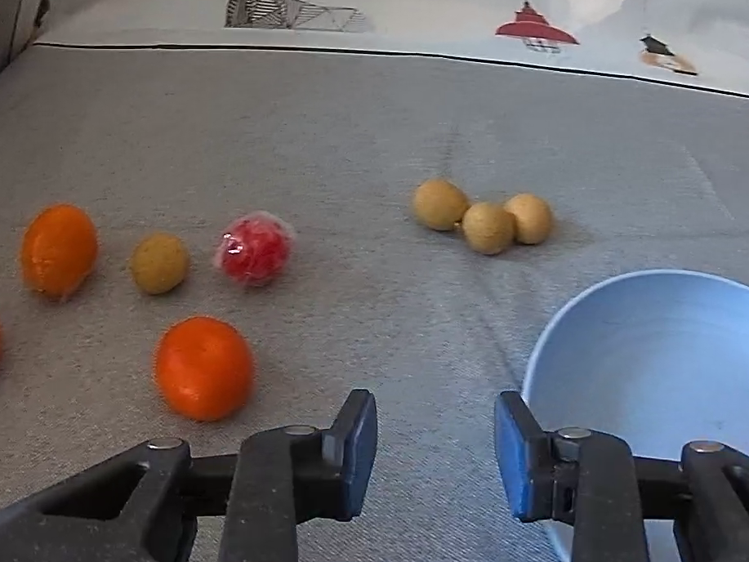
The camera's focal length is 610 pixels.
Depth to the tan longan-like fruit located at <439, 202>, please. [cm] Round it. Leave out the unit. 31
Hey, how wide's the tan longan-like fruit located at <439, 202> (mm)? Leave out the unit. 27
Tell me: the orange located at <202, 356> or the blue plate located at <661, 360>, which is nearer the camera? orange
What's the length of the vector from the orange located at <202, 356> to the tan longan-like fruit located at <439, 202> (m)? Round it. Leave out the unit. 0.15
